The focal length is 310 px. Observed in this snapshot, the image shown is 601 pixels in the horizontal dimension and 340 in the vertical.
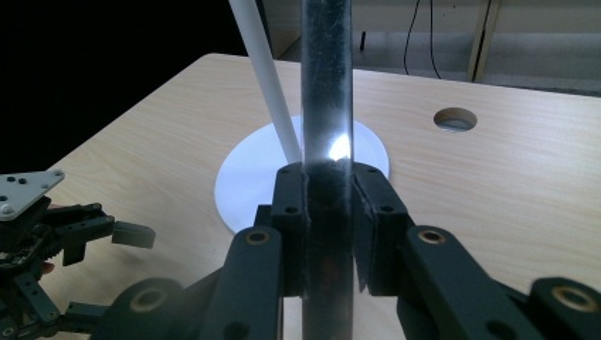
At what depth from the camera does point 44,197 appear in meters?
0.26

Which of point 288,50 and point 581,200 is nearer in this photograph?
point 581,200

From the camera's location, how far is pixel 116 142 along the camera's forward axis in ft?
1.72

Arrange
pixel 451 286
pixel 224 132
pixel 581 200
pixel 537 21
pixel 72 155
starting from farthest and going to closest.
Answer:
pixel 537 21, pixel 72 155, pixel 224 132, pixel 581 200, pixel 451 286

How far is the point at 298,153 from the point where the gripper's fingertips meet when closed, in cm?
22.2

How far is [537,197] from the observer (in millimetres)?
290

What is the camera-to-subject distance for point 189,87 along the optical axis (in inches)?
23.76

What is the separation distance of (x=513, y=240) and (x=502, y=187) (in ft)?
0.20

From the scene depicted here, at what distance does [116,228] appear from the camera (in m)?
0.30

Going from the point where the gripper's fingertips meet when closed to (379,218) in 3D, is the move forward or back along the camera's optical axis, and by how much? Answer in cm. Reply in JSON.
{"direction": "back", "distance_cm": 3.8}

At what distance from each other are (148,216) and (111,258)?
0.06 meters

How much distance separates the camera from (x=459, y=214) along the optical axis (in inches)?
11.66

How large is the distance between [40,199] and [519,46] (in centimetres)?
193.6

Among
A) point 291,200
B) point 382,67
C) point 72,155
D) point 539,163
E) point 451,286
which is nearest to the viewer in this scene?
point 451,286

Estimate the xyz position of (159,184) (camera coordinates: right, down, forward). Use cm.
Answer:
(-19.3, 2.1, 42.2)

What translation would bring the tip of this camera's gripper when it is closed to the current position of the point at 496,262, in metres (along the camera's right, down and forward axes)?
(0.158, 0.072, 0.146)

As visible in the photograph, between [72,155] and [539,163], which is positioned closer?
[539,163]

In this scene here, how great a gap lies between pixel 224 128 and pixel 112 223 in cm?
22.6

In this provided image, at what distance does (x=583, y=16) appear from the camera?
3.578 ft

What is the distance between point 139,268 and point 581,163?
0.47 meters

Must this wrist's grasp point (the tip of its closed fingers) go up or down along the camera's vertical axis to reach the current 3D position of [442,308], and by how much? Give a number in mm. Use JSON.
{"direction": "down", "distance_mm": 17}

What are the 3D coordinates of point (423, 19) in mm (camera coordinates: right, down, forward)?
(518, -634, 1288)

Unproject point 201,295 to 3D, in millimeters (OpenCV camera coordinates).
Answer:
(-20, 26, 63)

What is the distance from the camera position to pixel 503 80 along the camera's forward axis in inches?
54.47

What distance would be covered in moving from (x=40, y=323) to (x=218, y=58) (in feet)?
1.88

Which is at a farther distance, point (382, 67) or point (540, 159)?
point (382, 67)

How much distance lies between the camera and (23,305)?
8.59 inches
